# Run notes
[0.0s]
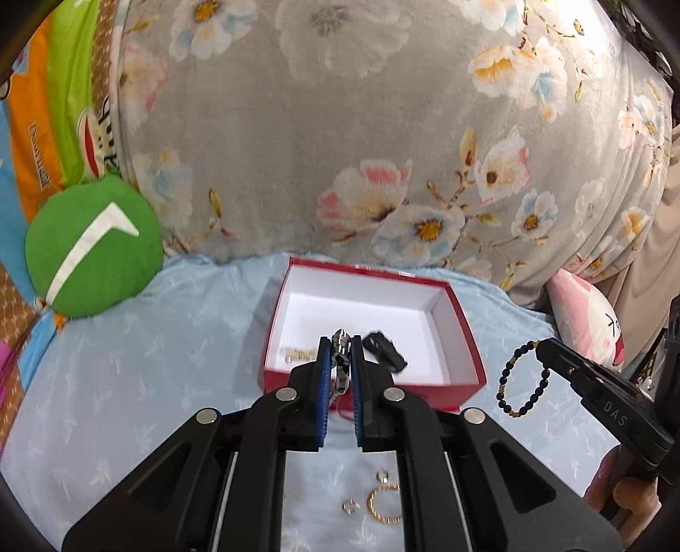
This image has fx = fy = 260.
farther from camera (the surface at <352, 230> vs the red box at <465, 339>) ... the surface at <352, 230>
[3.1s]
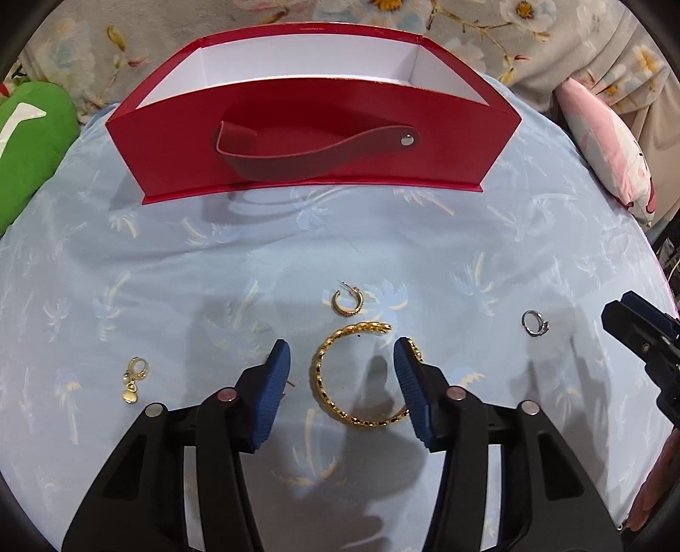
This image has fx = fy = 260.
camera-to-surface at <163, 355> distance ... 12.4 cm
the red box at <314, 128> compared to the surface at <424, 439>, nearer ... the surface at <424, 439>
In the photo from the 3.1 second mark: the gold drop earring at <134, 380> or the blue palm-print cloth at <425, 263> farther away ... the blue palm-print cloth
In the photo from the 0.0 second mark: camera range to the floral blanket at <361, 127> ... 40.4 cm
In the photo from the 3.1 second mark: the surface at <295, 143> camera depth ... 16.6 cm
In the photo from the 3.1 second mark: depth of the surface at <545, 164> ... 30.2 cm
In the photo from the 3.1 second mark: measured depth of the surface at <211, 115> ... 13.3 cm
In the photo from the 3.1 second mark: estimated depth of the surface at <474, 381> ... 13.3 cm
